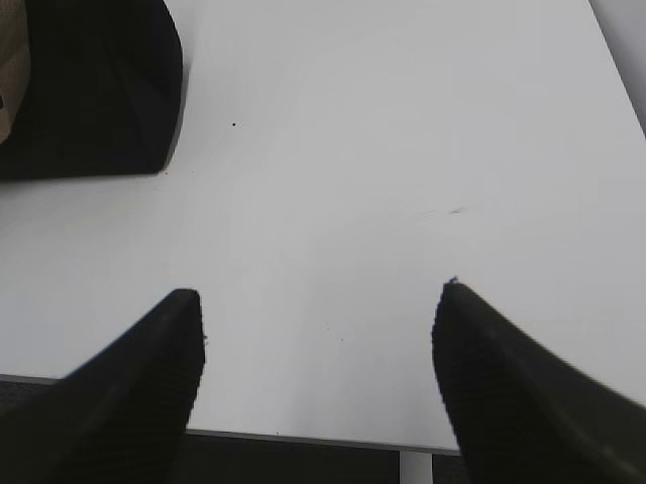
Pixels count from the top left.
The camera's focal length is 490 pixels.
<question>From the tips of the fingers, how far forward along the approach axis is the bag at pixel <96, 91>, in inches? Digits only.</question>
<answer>10.8</answer>
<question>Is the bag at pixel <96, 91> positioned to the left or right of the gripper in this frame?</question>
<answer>left</answer>
